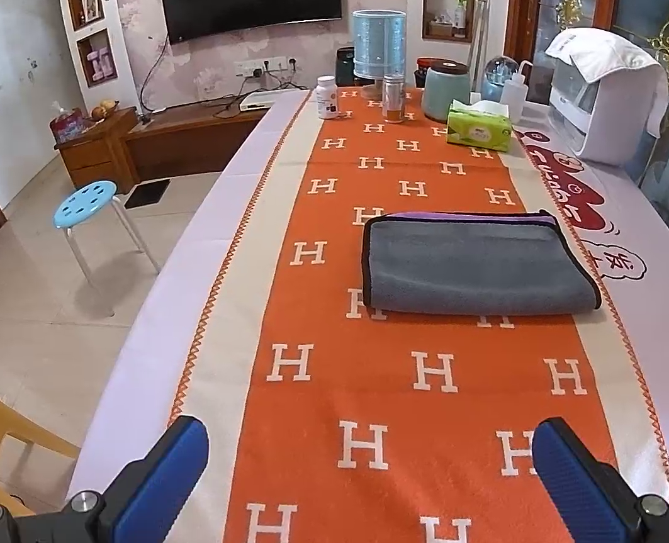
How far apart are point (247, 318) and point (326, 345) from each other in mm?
103

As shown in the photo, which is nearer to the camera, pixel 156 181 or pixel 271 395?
pixel 271 395

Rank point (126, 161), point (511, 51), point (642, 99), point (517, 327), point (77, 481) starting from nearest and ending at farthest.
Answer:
point (77, 481) < point (517, 327) < point (642, 99) < point (511, 51) < point (126, 161)

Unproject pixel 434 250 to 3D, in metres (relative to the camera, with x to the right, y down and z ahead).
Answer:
(0.130, -0.028, 0.494)

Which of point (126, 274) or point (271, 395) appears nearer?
point (271, 395)

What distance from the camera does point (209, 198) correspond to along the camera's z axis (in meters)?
0.657

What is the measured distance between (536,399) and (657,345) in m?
0.217

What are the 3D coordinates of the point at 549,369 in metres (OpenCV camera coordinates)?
(0.230, 0.101, 0.360)

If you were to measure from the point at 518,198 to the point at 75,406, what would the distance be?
5.347 ft

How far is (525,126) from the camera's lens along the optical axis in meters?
0.849

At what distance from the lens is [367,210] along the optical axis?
0.589 m

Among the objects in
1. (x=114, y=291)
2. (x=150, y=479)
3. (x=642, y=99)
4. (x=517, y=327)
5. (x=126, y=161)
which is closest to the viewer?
(x=150, y=479)

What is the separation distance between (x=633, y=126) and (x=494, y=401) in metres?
0.722

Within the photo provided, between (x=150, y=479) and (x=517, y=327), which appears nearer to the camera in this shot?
(x=150, y=479)

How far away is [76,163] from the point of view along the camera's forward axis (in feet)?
7.045

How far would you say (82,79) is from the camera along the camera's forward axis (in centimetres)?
210.9

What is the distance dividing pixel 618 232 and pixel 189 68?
2.565 metres

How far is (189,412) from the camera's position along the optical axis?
359 millimetres

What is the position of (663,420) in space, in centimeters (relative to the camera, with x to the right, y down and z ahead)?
(36.5, 15.7, 29.0)

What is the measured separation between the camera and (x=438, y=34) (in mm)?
1876

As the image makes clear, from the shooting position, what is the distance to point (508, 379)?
358 mm

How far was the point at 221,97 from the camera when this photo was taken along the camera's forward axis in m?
2.347

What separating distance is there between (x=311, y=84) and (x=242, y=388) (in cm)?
227.6
